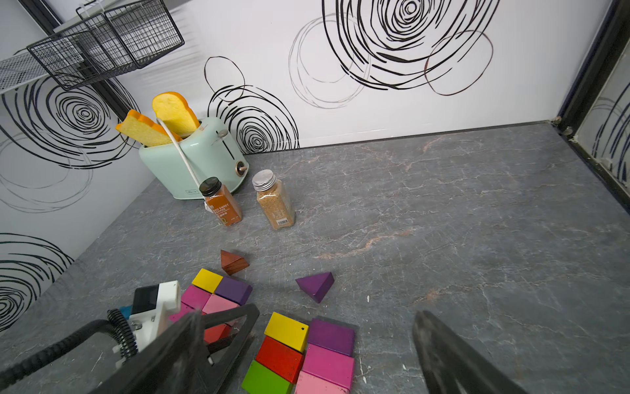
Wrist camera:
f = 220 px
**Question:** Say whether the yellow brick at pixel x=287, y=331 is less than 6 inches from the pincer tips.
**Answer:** no

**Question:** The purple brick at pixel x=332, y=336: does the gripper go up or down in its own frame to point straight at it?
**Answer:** down

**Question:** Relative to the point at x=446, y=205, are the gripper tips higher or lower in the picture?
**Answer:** lower

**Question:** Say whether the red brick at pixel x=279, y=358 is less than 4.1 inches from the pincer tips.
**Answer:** no

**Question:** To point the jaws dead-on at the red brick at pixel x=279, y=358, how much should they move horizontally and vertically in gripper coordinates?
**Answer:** left by 1.6 inches / down by 8.7 inches

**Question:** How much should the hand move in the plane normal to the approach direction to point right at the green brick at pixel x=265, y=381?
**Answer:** left by 2.2 inches / down by 9.1 inches

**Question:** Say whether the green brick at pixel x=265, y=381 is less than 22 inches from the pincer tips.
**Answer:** yes

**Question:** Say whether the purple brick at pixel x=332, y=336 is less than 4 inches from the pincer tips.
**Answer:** no

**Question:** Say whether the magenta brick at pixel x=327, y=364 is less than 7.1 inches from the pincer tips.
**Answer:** no

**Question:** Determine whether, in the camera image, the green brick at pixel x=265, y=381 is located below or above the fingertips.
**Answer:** below

